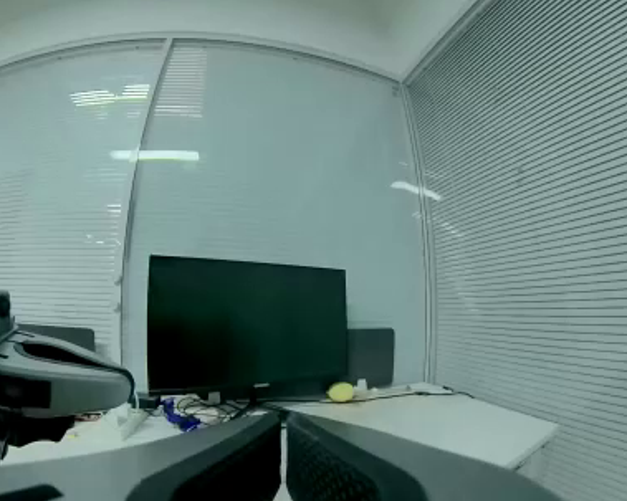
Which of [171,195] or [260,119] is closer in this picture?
[171,195]

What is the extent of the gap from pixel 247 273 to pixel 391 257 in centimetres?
66.4

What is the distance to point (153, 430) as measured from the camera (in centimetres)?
45.5

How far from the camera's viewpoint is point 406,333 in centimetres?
104.0

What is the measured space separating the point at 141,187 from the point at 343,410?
1076 mm

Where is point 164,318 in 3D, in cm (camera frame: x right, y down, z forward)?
(-37.8, 16.3, 55.2)

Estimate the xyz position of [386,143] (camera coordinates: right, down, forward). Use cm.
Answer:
(36.5, -54.3, 123.4)

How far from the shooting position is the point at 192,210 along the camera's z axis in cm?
86.9

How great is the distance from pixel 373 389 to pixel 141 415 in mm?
809

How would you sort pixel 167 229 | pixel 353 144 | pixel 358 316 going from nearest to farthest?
pixel 167 229
pixel 358 316
pixel 353 144

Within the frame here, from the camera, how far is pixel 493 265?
2.683 ft

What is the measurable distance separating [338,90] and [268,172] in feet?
2.104

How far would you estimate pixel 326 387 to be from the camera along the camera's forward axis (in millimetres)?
822

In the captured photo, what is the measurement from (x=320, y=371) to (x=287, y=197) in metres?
0.661

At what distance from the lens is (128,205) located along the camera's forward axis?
78.1 cm

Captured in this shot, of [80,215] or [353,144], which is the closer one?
[80,215]

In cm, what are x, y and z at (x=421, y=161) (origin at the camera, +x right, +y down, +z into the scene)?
(54.7, -46.4, 124.5)

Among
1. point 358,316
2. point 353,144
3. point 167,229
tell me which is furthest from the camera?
point 353,144

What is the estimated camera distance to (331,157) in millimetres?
1107

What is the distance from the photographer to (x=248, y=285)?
69.1 cm

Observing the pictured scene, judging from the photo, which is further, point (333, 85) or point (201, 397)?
point (333, 85)

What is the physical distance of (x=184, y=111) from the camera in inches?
37.19

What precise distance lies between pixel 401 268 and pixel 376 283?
15.1cm
